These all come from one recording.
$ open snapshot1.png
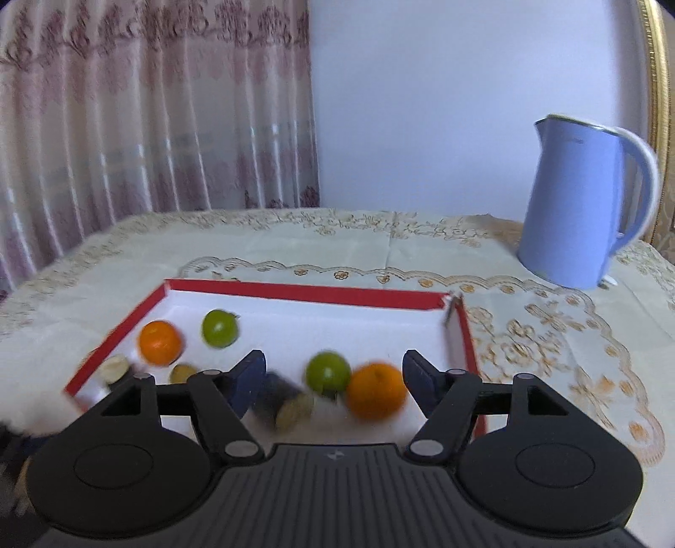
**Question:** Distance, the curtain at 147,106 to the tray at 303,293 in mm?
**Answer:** 843 millimetres

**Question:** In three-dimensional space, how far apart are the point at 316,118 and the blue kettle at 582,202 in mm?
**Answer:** 1097 millimetres

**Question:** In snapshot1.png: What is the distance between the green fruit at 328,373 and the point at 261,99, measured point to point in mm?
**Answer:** 1125 millimetres

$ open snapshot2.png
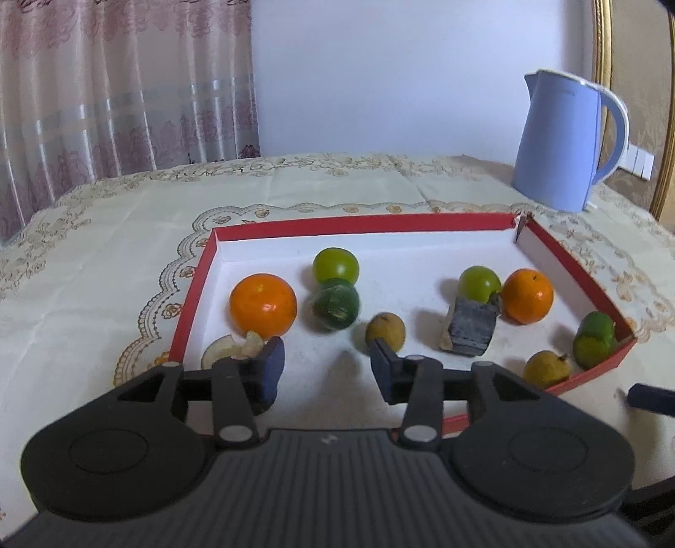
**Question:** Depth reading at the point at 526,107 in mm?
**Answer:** 793 millimetres

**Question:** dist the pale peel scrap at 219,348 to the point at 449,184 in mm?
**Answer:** 414 millimetres

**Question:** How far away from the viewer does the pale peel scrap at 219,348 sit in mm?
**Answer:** 149 millimetres

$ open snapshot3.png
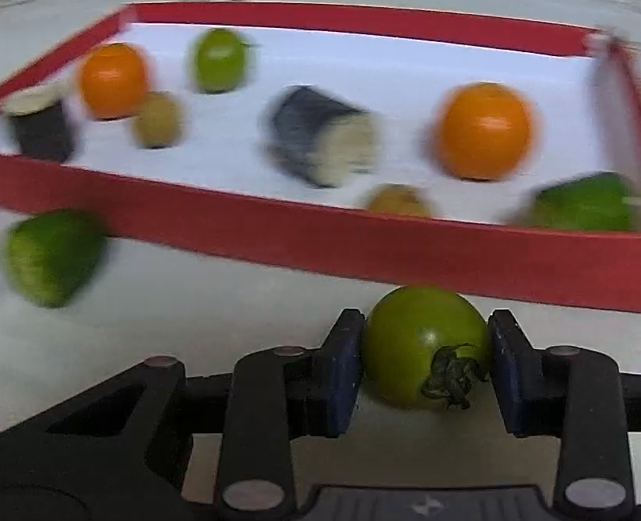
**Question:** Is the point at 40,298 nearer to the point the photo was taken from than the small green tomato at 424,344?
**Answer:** no

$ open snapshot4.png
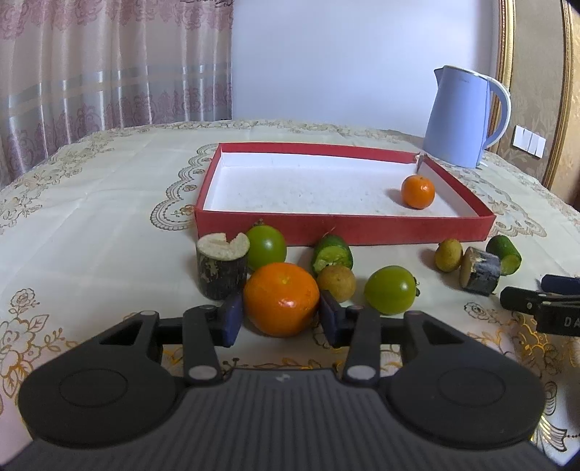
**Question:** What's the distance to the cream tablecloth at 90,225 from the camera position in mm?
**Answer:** 227 millimetres

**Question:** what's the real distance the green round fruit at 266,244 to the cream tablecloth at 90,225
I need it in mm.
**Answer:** 194 millimetres

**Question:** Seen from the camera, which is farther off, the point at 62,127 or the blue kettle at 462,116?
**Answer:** the point at 62,127

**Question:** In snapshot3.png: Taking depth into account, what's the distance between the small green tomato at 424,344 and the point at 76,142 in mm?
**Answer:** 214 millimetres

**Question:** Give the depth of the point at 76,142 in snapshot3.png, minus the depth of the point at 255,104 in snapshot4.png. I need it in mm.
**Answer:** -943 millimetres

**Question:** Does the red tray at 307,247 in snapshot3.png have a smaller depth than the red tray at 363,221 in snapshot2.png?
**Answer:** yes

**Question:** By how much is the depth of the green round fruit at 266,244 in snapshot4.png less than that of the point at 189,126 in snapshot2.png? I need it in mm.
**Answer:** 724 millimetres

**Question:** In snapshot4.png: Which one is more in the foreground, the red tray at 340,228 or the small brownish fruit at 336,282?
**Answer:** the small brownish fruit

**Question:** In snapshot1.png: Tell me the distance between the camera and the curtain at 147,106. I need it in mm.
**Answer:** 705 millimetres

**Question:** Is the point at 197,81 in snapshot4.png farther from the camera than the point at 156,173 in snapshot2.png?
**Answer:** yes

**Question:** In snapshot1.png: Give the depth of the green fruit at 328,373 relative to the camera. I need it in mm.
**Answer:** 216 millimetres

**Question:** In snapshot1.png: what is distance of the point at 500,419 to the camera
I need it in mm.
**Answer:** 176 millimetres

